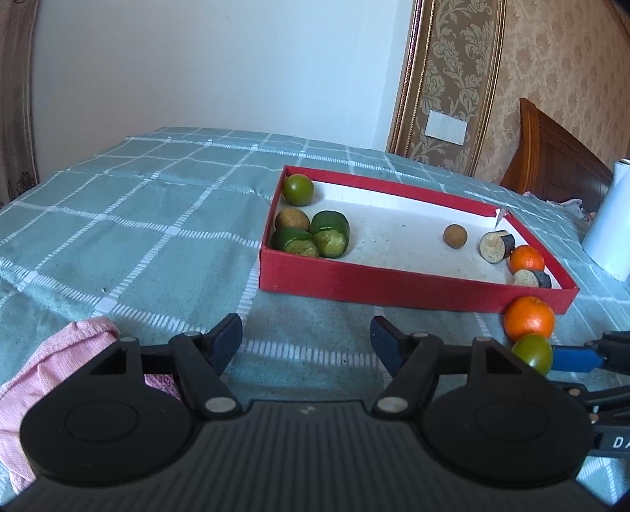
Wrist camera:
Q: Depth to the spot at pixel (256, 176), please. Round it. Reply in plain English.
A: Estimated at 0.38 m.
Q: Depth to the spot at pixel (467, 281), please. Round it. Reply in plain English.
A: Estimated at 0.18 m.
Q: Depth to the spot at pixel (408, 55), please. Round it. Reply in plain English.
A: Estimated at 0.69 m.
